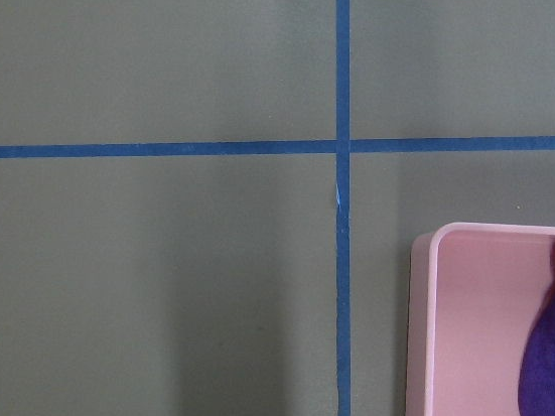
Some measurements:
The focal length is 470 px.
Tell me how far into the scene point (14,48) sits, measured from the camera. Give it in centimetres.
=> Point (14,48) sits about 38.3 centimetres away.
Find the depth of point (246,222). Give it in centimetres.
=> 36.2 centimetres, roughly.
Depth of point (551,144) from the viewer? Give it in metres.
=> That's 0.341 metres.
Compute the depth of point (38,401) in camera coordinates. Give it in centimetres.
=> The depth is 37.7 centimetres.
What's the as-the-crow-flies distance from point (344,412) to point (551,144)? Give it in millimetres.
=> ~251 millimetres
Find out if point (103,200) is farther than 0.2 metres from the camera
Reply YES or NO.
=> YES.
